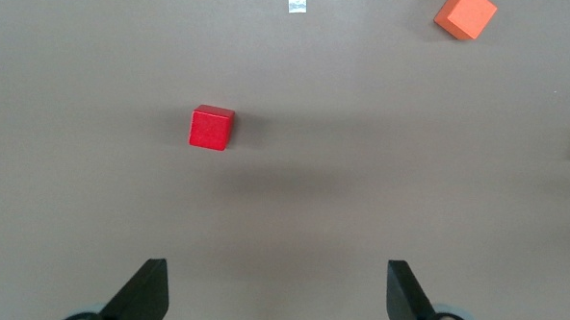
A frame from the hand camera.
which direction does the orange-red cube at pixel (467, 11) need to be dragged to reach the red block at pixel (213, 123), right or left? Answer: Left.
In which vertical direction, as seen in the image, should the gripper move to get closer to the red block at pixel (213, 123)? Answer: Up.
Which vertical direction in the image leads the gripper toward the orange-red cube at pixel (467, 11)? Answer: Up.
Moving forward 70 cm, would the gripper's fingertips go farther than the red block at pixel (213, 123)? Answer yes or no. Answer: Yes.
